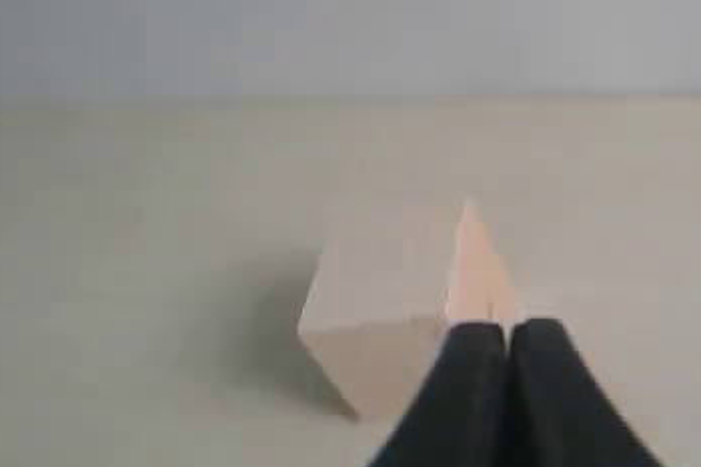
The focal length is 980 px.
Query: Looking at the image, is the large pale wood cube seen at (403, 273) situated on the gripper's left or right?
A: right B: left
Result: B
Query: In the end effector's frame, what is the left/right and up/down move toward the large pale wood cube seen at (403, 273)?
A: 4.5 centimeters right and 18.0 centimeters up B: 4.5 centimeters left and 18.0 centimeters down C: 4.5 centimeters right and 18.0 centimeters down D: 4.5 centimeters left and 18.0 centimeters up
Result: B
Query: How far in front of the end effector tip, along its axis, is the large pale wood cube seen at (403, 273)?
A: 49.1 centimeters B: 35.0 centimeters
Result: B
